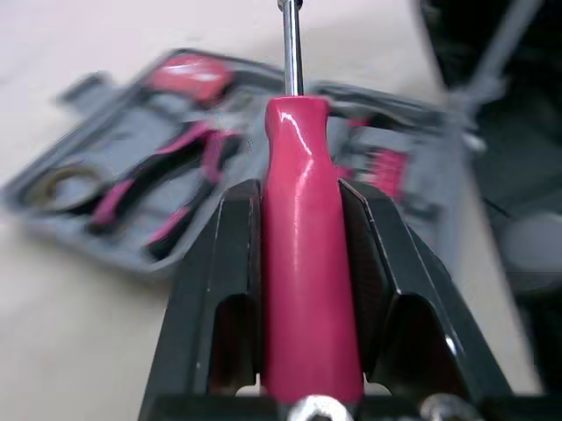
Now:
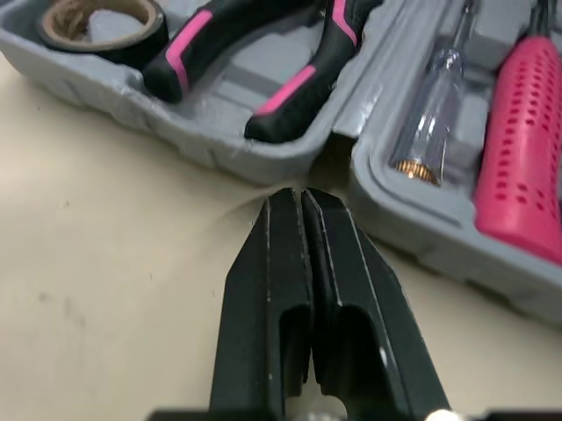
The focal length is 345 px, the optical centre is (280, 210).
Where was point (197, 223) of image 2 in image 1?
[121, 312]
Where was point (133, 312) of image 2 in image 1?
[78, 371]
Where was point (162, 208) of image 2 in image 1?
[101, 304]
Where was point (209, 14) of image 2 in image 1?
[132, 181]
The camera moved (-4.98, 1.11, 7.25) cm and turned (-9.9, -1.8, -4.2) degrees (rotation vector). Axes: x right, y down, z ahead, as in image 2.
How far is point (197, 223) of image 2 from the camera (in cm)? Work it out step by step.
Match in image 1: (121, 312)
Lens distortion: small
Without the rotation = (121, 312) rotated by (9.9, 1.8, 4.2) degrees = (134, 238)
Shift in x = 134 - 197 = -63 px
Pixels from centre = 134 - 280 = -146 px
Depth = (focal length * move right - pixels from centre * move ahead) / shift = (345 * (-4.98) - (-146) * 7.25) / (-63) = (-1718.1 - (-1058.5)) / (-63) = -659.6 / (-63) = 10.5 cm
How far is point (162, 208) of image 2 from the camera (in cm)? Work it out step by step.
Match in image 1: (101, 304)
Lens distortion: small
Without the rotation = (101, 304) rotated by (9.9, 1.8, 4.2) degrees = (115, 229)
Shift in x = 115 - 162 = -47 px
Pixels from centre = 115 - 280 = -165 px
Depth = (focal length * move right - pixels from centre * move ahead) / shift = (345 * (-4.98) - (-165) * 7.25) / (-47) = (-1718.1 - (-1196.25)) / (-47) = -521.85 / (-47) = 11.1 cm
